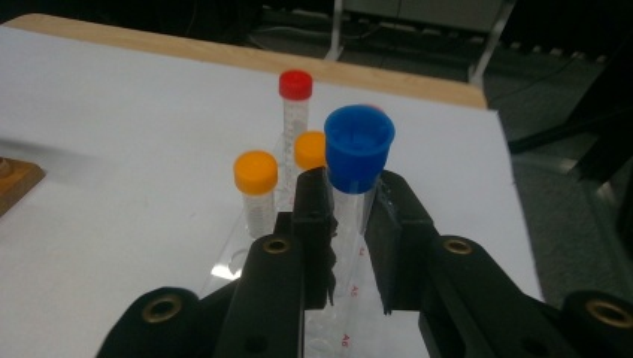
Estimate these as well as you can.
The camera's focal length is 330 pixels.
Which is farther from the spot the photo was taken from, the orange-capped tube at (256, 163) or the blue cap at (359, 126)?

orange-capped tube

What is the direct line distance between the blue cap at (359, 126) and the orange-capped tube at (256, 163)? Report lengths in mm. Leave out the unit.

97

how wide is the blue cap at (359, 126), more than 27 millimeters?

No.

